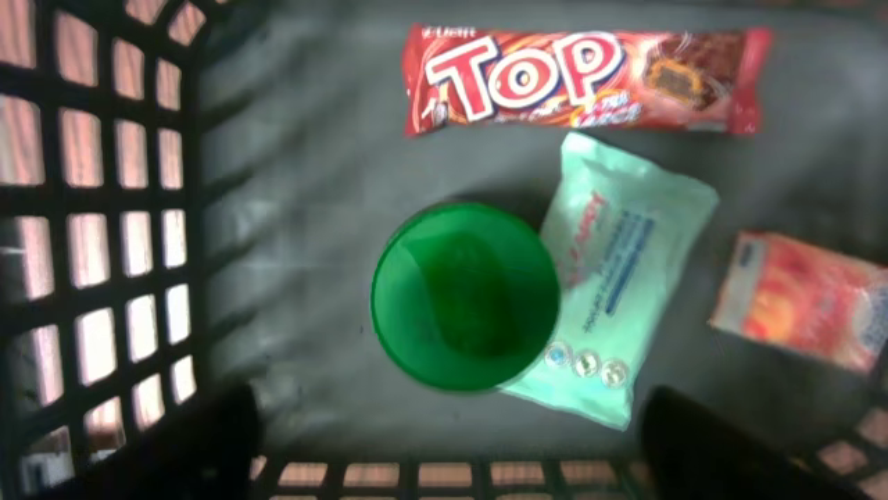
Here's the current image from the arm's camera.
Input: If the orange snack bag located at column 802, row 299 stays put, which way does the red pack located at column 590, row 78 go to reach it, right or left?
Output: Right
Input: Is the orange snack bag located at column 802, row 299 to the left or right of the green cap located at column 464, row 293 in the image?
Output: Right
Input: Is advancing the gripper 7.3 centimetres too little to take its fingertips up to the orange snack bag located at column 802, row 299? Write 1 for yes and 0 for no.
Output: 1
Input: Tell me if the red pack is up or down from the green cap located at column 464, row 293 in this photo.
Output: Up
